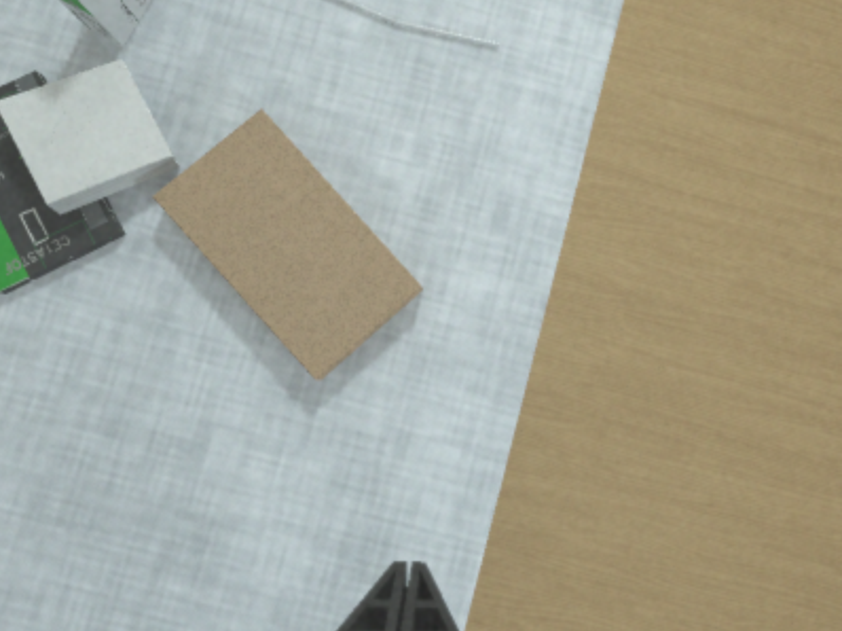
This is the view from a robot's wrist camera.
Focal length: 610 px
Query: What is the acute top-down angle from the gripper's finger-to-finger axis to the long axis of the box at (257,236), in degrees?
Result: 47 deg
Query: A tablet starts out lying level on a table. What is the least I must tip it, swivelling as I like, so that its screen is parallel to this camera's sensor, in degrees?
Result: 5 deg
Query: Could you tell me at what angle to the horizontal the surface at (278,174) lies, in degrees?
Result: 0 deg
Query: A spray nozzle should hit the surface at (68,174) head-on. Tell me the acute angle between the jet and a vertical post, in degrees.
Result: 10 deg
